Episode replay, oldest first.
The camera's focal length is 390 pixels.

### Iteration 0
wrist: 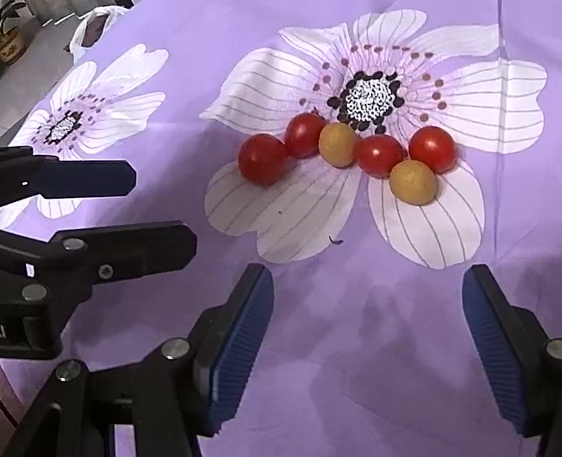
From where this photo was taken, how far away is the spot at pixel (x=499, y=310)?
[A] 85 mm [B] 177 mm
[A] 85 mm


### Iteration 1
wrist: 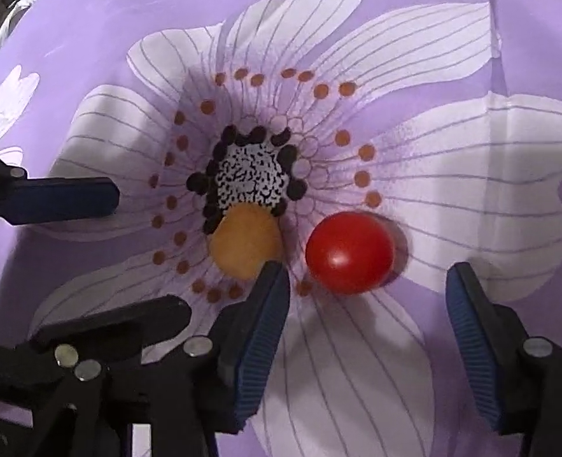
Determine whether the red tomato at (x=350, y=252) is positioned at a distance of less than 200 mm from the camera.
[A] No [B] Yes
[B] Yes

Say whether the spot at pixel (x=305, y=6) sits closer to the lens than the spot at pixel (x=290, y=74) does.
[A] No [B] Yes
[A] No

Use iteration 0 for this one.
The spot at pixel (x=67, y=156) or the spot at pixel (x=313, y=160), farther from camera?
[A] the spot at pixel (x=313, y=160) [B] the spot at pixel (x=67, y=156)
[B] the spot at pixel (x=67, y=156)

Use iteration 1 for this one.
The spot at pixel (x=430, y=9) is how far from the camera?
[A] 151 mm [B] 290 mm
[A] 151 mm

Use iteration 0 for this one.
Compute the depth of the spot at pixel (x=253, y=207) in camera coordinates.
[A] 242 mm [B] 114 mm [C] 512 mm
[A] 242 mm

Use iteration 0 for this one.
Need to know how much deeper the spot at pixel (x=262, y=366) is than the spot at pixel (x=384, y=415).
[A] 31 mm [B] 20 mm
[A] 31 mm

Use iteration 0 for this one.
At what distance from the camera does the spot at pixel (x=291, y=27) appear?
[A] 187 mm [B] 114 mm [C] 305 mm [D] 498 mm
[C] 305 mm

